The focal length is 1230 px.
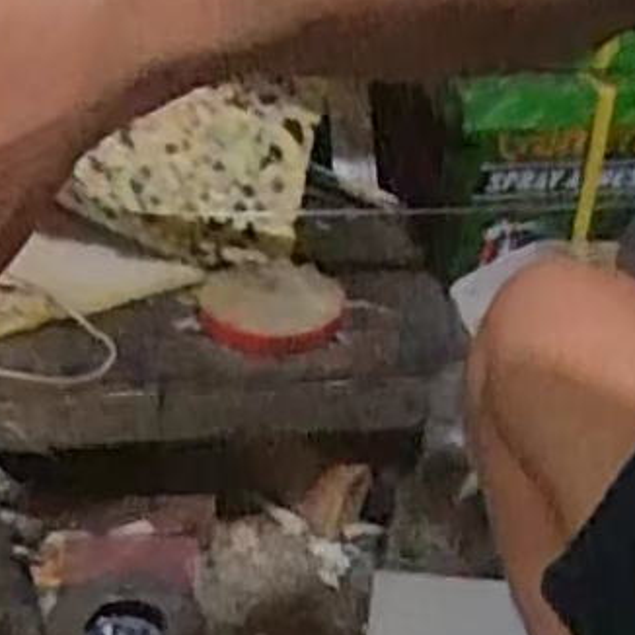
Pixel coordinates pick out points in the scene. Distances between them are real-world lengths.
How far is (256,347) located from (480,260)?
323mm

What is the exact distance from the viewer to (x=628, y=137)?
3.579 feet

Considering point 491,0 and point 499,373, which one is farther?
point 499,373

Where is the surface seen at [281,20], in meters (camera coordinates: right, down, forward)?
(-0.008, -0.063, 0.273)

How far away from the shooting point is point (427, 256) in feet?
3.517

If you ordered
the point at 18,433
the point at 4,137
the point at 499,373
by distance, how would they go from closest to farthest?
the point at 4,137 → the point at 499,373 → the point at 18,433

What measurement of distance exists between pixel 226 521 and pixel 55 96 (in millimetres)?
754

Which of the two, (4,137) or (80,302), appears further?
(80,302)

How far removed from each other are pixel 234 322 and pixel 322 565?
210 mm

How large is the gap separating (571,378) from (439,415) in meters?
0.298

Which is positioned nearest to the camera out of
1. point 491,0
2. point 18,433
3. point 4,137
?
point 4,137

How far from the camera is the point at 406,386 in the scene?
868mm

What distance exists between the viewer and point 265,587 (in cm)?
90.4

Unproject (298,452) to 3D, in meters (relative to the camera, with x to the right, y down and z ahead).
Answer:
(-0.014, 0.100, 0.898)

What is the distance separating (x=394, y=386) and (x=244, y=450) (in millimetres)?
117

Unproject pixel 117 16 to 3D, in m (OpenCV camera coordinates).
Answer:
(-0.039, -0.057, 0.242)

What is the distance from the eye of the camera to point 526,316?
0.627 m

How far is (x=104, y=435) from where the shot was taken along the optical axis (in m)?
0.829

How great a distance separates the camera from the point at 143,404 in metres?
0.818

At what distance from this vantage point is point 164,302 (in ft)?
3.002

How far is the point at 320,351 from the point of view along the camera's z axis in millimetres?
853

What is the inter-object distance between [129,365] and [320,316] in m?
0.143
